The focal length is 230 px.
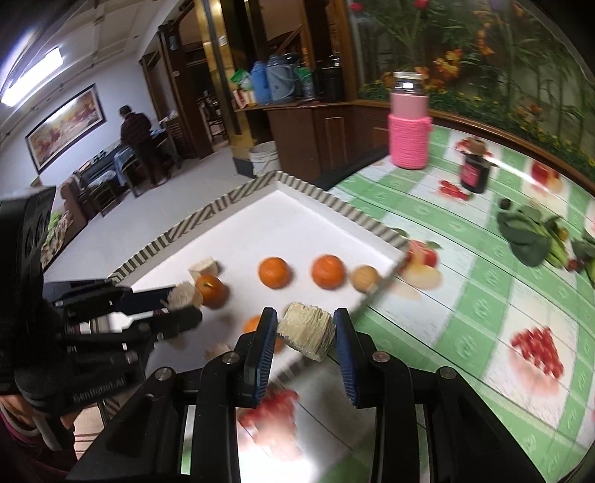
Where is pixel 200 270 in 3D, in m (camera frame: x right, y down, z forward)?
(-0.110, 0.016, 0.228)

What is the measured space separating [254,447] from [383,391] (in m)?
0.142

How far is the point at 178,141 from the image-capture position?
10.138 feet

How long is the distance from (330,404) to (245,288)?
0.142 m

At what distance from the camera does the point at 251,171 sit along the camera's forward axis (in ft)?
7.027

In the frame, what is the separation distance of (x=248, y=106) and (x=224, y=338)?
1909 millimetres

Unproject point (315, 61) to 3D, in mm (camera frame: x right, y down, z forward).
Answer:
(73, -1244, 1069)

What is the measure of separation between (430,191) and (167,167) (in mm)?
3848

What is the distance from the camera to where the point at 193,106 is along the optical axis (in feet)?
8.838

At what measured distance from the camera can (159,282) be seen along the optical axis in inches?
9.77

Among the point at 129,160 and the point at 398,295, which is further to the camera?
the point at 129,160

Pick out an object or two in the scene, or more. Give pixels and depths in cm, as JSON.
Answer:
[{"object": "table", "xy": [484, 278], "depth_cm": 19.8}, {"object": "person", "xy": [135, 138], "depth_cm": 213.1}]

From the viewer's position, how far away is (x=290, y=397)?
0.157 metres

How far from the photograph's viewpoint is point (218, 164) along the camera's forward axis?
109.07 inches

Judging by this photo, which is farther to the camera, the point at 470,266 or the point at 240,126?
the point at 240,126

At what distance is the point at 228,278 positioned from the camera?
0.800ft

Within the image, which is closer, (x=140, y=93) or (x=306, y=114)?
(x=306, y=114)

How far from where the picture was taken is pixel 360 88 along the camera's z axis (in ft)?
3.534
